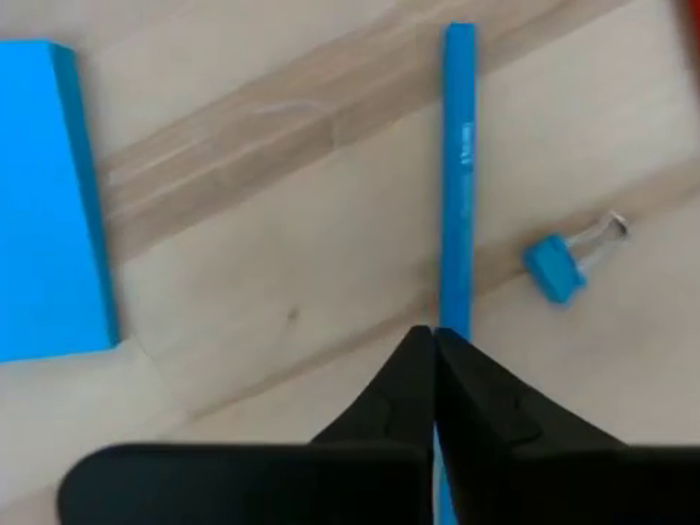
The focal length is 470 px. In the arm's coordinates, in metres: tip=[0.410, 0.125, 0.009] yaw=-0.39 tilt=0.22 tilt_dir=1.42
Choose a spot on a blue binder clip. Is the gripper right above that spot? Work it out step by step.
Blue binder clip: pixel (554, 269)
Where the gripper would land: (427, 331)
Offset right in the picture ≈ 0.030 m
Offset up in the picture ≈ 0.018 m
Picture right, in the arm's axes = (cos(yaw), sin(yaw)) = (cos(-0.39), sin(-0.39)) = (0.925, -0.380)
Picture up, in the arm's axes = (-sin(yaw), cos(yaw)) = (0.380, 0.925)
Move = offset right × picture right + offset up × picture up = 0.030 × (0.925, -0.380) + 0.018 × (0.380, 0.925) = (0.035, 0.005) m
Target = tip + move = (0.410, 0.125) + (0.035, 0.005) = (0.445, 0.130) m
Length of the move = √(0.035² + 0.005²) = 0.035 m
Lined up (within 0.02 m)? 0.035 ≥ 0.02, so no
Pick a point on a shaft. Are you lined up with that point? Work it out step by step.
Shaft: pixel (452, 315)
Where the gripper would land: (427, 331)
Offset right in the picture ≈ 0.006 m
Offset up in the picture ≈ 0.006 m
Picture right, in the arm's axes = (cos(yaw), sin(yaw)) = (cos(-0.39), sin(-0.39)) = (0.925, -0.380)
Picture up, in the arm's axes = (-sin(yaw), cos(yaw)) = (0.380, 0.925)
Move = offset right × picture right + offset up × picture up = 0.006 × (0.925, -0.380) + 0.006 × (0.380, 0.925) = (0.008, 0.003) m
Target = tip + move = (0.410, 0.125) + (0.008, 0.003) = (0.418, 0.128) m
Length of the move = √(0.008² + 0.003²) = 0.009 m
Lined up (within 0.02 m)? 0.009 < 0.02, so yes
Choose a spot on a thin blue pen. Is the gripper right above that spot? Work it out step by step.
Thin blue pen: pixel (457, 174)
Where the gripper would land: (427, 331)
Offset right in the picture ≈ 0.006 m
Offset up in the picture ≈ 0.039 m
Picture right, in the arm's axes = (cos(yaw), sin(yaw)) = (cos(-0.39), sin(-0.39)) = (0.925, -0.380)
Picture up, in the arm's axes = (-sin(yaw), cos(yaw)) = (0.380, 0.925)
Move = offset right × picture right + offset up × picture up = 0.006 × (0.925, -0.380) + 0.039 × (0.380, 0.925) = (0.020, 0.034) m
Target = tip + move = (0.410, 0.125) + (0.020, 0.034) = (0.430, 0.159) m
Length of the move = √(0.020² + 0.034²) = 0.039 m
Lined up (within 0.02 m)? 0.039 ≥ 0.02, so no
